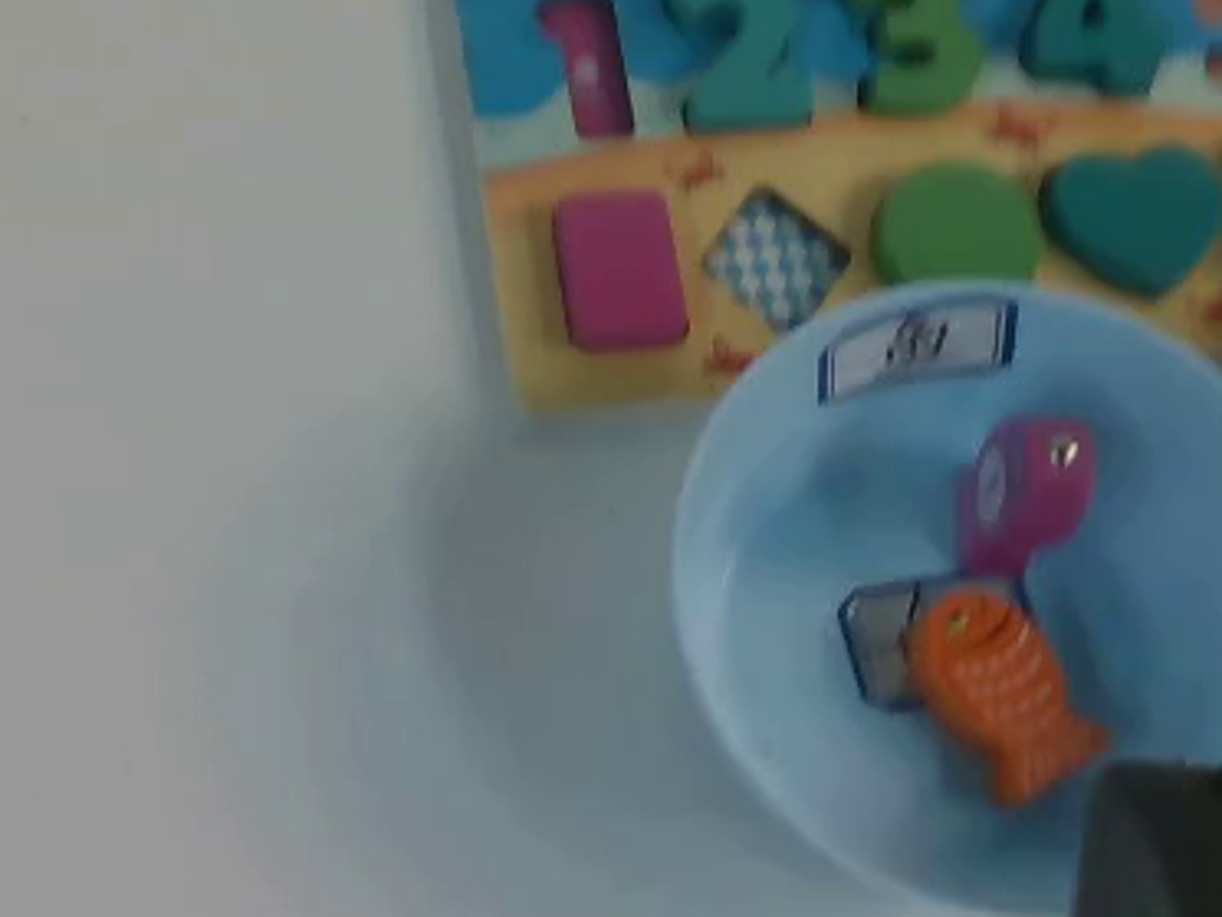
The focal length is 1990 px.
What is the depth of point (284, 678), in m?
0.383
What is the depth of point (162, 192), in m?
0.418
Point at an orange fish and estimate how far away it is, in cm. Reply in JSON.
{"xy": [983, 668], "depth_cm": 37.4}
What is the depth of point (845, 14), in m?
0.434
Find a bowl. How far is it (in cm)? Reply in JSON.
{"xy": [1197, 603], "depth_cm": 38.4}
